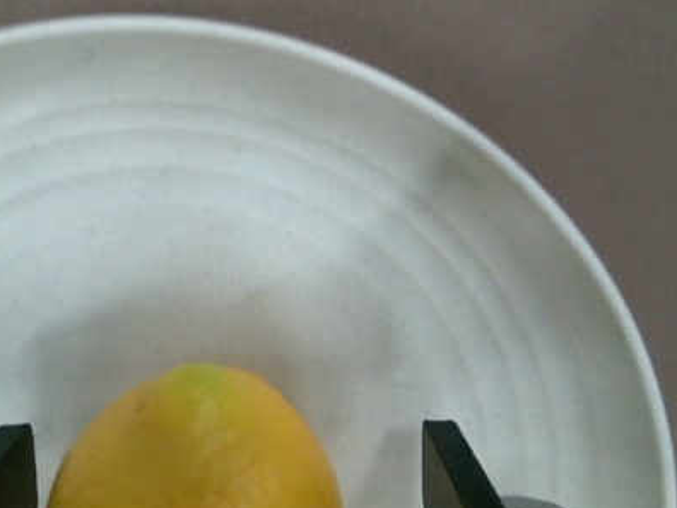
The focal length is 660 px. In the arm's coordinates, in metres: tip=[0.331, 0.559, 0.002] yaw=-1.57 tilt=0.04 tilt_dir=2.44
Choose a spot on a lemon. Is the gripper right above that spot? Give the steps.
Lemon: pixel (194, 488)
Spot straight below the gripper: (229, 433)
Gap right in the image ~ -0.002 m
Gap up in the image ~ 0.013 m, after correcting for the viewing angle (in raw pixels, the point is below the landing spot)
Image right, in the arm's axes = (cos(yaw), sin(yaw)) = (cos(-1.57), sin(-1.57)) = (0.001, -1.000)
Image up, in the arm's axes = (-sin(yaw), cos(yaw)) = (1.000, 0.001)
Move = gap right * image right + gap up * image up = -0.002 * (0.001, -1.000) + 0.013 * (1.000, 0.001) = (0.013, 0.002) m
Target = tip + move = (0.331, 0.559) + (0.013, 0.002) = (0.344, 0.561) m
Distance to move = sqrt(0.013**2 + 0.002**2) = 0.013 m
Lined up (within 0.02 m)? 0.013 < 0.02, so yes
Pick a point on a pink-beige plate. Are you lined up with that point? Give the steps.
Pink-beige plate: pixel (235, 206)
Spot straight below the gripper: (229, 433)
Gap right in the image ~ 0.003 m
Gap up in the image ~ 0.058 m
Image right, in the arm's axes = (cos(yaw), sin(yaw)) = (cos(-1.57), sin(-1.57)) = (0.001, -1.000)
Image up, in the arm's axes = (-sin(yaw), cos(yaw)) = (1.000, 0.001)
Move = gap right * image right + gap up * image up = 0.003 * (0.001, -1.000) + 0.058 * (1.000, 0.001) = (0.058, -0.003) m
Target = tip + move = (0.331, 0.559) + (0.058, -0.003) = (0.389, 0.556) m
Distance to move = sqrt(0.058**2 + (-0.003)**2) = 0.058 m
Lined up (within 0.02 m)? 0.058 >= 0.02, so no
